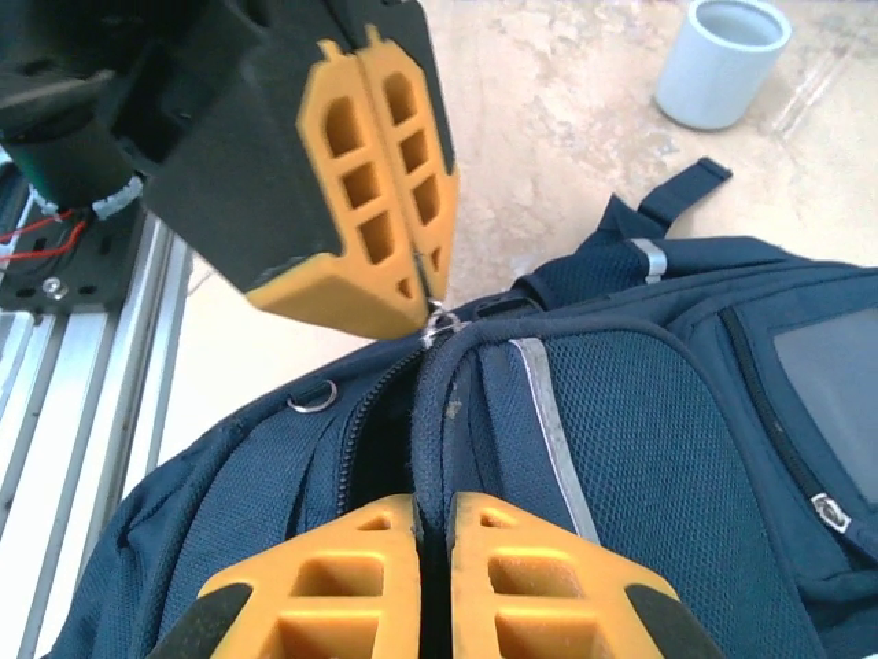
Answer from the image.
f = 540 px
Right now, the backpack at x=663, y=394 is 7.2 centimeters from the gripper tips.
